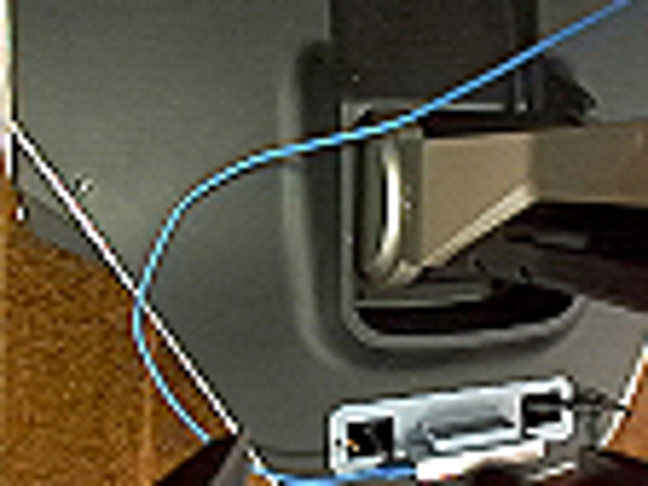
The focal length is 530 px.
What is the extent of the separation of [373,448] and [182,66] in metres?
0.319

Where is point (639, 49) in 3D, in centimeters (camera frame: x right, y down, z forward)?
(29.7, -18.3, 49.4)

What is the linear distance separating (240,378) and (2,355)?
0.418 m

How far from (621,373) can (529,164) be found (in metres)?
0.343

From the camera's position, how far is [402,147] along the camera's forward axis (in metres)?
0.314

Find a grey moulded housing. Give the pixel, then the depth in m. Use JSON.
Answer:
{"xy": [199, 135], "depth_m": 0.368}

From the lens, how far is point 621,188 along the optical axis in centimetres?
20.1

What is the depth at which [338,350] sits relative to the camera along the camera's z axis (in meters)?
0.400

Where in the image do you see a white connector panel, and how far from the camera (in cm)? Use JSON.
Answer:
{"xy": [454, 431], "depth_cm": 41.9}

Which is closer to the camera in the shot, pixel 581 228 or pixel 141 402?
pixel 581 228

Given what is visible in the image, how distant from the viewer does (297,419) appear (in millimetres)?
400

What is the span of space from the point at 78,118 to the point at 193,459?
0.994ft

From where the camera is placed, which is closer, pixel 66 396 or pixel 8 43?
pixel 8 43

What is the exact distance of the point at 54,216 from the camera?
368 mm

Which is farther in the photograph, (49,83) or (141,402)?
(141,402)

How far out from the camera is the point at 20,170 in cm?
34.7

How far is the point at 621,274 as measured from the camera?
0.208 metres

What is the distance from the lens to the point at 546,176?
0.763 feet

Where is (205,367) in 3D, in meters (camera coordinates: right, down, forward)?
(-0.084, 0.088, 0.374)
